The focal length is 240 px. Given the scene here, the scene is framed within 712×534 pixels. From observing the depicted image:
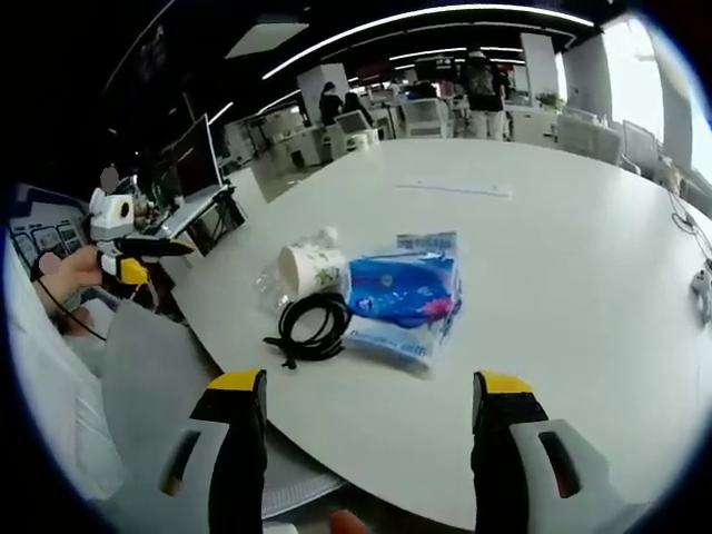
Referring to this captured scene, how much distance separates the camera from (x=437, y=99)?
2.027 metres

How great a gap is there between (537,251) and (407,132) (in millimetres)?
2848

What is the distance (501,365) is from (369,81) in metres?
3.831

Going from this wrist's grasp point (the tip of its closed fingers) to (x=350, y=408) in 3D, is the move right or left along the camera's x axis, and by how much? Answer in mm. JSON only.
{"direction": "left", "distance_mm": 28}

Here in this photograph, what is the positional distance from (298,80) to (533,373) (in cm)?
666.9

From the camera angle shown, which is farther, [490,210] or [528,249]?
[490,210]

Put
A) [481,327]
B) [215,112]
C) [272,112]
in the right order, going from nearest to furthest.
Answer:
[481,327] < [215,112] < [272,112]

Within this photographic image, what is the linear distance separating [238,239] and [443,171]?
626 mm

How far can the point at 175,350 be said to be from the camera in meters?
0.290

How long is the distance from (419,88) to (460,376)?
302.9cm

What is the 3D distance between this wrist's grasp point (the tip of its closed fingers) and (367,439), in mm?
123

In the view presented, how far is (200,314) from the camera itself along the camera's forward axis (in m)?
0.395

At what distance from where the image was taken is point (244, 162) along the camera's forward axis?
4.522m

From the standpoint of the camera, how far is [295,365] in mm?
257

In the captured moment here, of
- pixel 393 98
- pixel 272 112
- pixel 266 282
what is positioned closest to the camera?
pixel 266 282

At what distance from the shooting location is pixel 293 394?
23.8 cm

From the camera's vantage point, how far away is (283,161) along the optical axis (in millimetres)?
4555

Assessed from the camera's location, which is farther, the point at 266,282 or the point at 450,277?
the point at 266,282

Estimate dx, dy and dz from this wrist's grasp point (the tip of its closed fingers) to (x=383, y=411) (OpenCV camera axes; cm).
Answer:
(0.5, 8.4, 7.8)

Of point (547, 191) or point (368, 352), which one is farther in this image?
point (547, 191)

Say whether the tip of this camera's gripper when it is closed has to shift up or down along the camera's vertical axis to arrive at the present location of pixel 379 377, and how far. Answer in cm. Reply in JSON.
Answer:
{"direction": "down", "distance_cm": 5.9}

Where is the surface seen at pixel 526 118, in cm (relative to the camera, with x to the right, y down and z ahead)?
(191.8, -184.4, 188.4)

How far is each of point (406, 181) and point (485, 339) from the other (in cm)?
49.3

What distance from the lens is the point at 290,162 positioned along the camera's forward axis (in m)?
4.517

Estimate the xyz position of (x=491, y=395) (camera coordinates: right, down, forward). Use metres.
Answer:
(0.048, 0.048, 0.073)

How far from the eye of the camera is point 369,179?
681 mm

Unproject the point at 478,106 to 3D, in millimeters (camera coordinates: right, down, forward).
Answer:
(1216, -1804, 1880)
